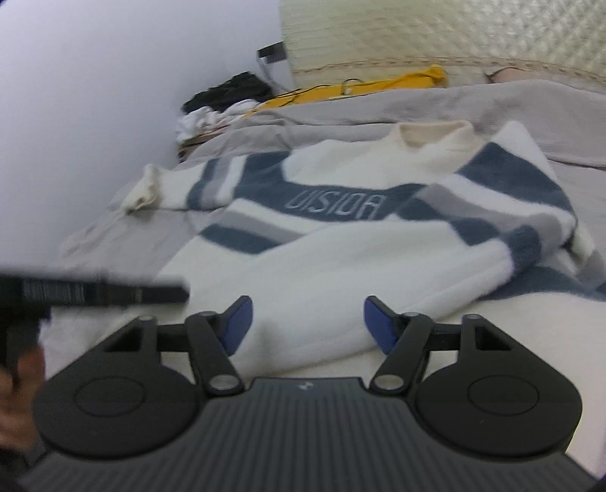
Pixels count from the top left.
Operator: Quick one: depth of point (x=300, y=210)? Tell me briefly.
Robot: That's 36.6 centimeters.
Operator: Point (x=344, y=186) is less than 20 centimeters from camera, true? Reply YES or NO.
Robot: NO
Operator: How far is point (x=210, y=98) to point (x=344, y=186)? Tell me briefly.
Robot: Just about 104.4 centimeters.
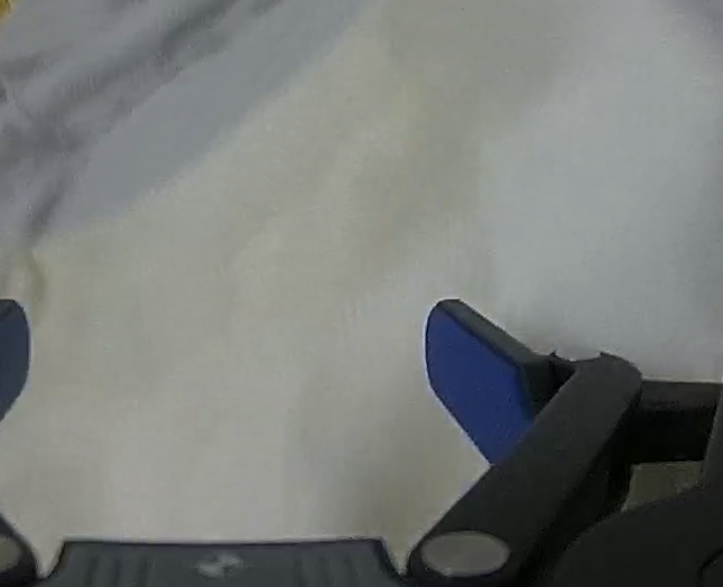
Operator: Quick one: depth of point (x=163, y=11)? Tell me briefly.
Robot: That's 56.8 centimeters.
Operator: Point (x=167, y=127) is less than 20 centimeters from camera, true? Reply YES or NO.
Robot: NO
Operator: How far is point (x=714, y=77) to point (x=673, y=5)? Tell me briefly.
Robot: Just about 4.2 centimeters.
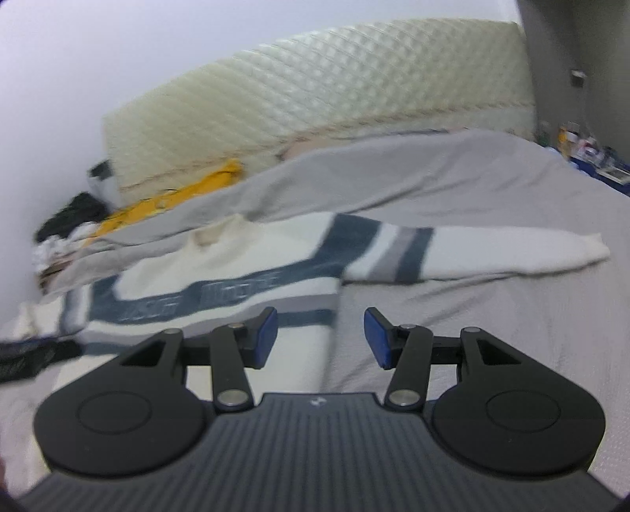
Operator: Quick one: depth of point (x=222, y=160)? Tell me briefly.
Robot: That's 97.0 centimeters.
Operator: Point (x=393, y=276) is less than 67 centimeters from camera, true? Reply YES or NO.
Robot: YES
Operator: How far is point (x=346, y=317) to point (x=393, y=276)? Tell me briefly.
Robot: Just about 9.0 centimeters.
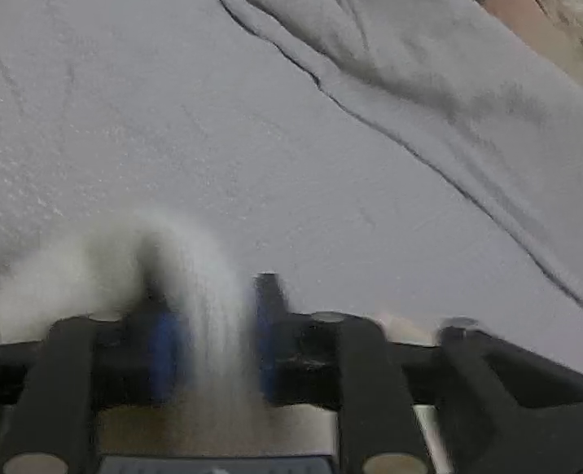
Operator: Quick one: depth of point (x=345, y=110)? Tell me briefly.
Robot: That's 48.7 centimeters.
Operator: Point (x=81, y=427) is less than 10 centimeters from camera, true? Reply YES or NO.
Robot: YES
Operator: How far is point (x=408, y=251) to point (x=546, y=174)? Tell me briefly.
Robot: Just about 31.3 centimeters.
